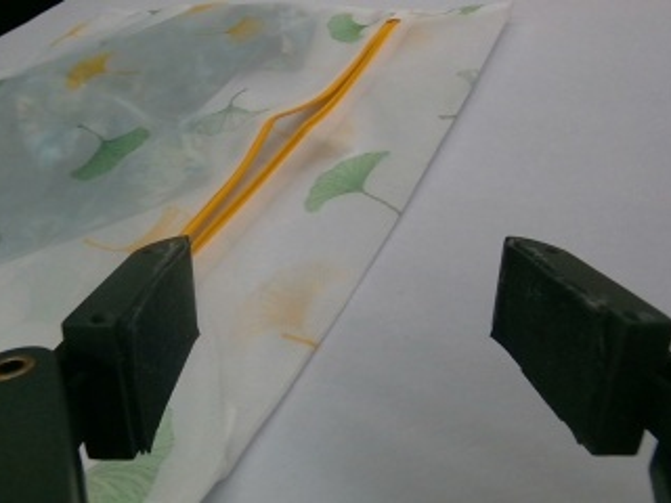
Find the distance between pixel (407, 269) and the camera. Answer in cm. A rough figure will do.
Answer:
Approx. 20 centimetres
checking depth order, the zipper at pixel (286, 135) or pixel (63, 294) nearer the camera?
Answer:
Pixel (63, 294)
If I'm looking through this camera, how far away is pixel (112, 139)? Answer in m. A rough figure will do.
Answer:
Approx. 0.30 metres
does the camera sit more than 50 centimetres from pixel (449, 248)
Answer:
No
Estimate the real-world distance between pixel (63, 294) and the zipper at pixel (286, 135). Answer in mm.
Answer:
Approx. 155 millimetres
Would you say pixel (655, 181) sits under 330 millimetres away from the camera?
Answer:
Yes
